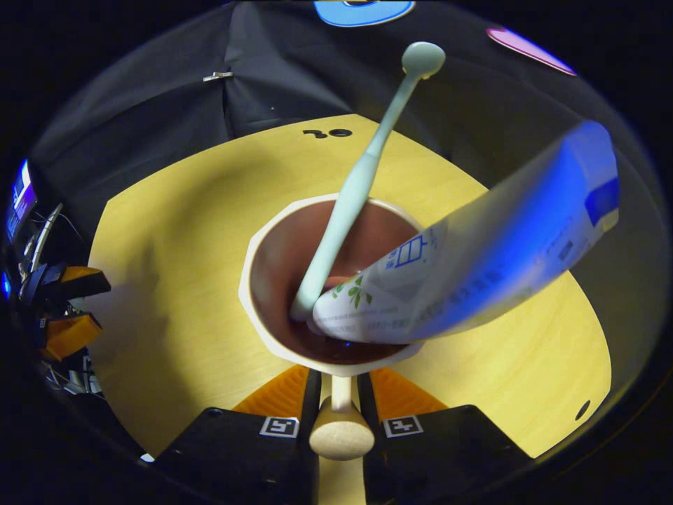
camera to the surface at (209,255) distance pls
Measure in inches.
From the viewpoint of this photo, the surface at (209,255) is 10 in away.

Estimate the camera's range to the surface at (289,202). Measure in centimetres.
In camera coordinates, the surface at (289,202) has a depth of 31 cm.

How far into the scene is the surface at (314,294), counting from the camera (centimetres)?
Relative to the camera, the surface at (314,294) sits at a depth of 11 cm.

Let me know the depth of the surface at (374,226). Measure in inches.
Measured from the camera, the surface at (374,226) is 5 in away.

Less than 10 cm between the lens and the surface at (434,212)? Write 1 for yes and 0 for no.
0

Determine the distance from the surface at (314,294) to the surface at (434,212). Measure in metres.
Going straight from the surface at (314,294) to the surface at (434,212) covers 0.25 m.

